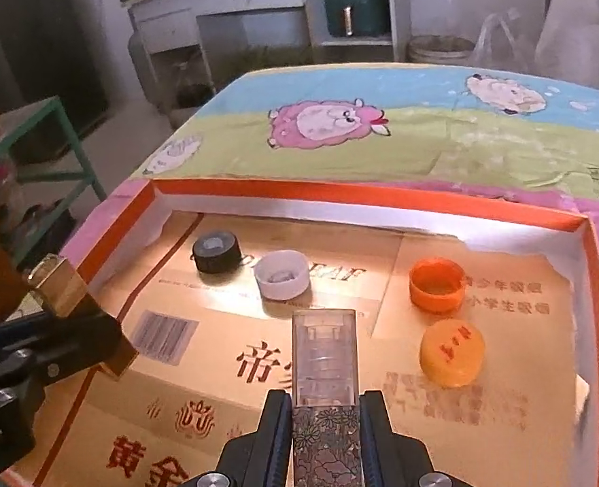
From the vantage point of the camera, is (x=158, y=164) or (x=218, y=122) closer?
(x=158, y=164)

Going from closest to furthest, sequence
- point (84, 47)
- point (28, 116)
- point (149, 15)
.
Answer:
1. point (28, 116)
2. point (149, 15)
3. point (84, 47)

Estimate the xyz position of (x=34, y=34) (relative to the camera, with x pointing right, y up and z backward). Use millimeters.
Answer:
(-1573, 1285, -1901)

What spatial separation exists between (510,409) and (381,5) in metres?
1.624

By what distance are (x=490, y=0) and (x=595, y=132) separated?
5.284ft

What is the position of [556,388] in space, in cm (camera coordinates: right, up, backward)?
(11.7, -6.3, -15.6)

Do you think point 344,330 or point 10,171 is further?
point 10,171

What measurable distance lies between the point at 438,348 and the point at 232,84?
0.480 metres

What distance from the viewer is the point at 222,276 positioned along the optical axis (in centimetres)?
25.3

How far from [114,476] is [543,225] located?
0.877ft

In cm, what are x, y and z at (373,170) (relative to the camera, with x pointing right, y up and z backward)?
(5.6, 5.7, -31.9)

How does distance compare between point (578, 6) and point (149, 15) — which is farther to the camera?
point (149, 15)

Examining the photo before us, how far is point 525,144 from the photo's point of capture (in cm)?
31.9

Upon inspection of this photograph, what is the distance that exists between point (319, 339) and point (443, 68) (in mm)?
452

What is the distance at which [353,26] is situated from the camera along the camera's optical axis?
1506 mm

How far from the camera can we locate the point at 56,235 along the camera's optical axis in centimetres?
155.4

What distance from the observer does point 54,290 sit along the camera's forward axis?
14.1 centimetres

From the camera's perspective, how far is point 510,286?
8.11 inches

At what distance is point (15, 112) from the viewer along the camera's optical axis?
4.393 ft

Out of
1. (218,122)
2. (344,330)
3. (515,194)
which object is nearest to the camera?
(344,330)

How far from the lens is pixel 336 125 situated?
1.269ft

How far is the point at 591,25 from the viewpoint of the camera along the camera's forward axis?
0.892m

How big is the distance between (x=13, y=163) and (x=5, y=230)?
91.8 centimetres
